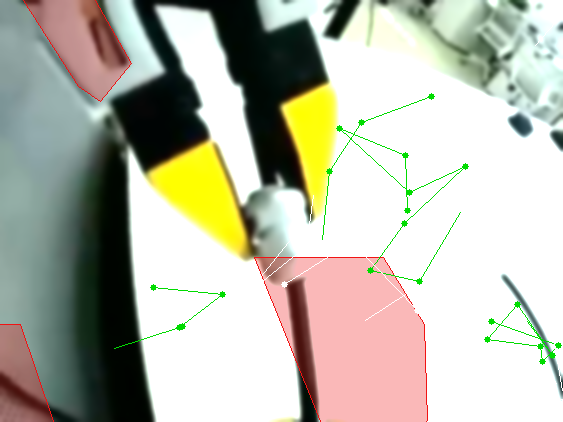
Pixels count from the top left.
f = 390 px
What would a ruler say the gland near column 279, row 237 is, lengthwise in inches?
1.2 inches
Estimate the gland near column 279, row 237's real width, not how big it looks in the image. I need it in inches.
0.7 inches
